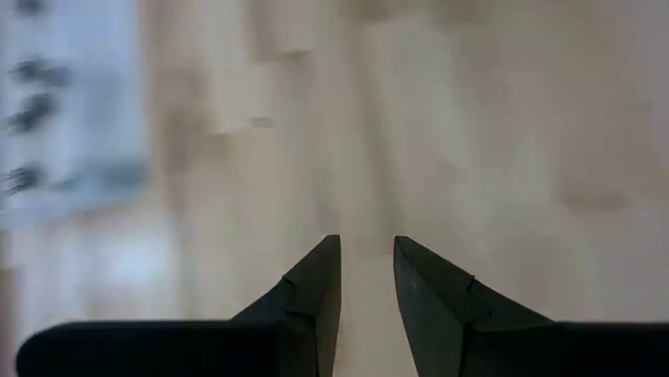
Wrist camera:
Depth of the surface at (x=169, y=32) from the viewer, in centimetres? 28.6cm
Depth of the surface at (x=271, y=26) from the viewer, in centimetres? 25.5cm
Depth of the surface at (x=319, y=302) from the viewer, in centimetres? 6.5cm
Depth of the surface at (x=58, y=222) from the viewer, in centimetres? 30.8cm
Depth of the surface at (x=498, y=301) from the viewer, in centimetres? 6.5cm
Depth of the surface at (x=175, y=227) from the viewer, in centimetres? 26.7cm
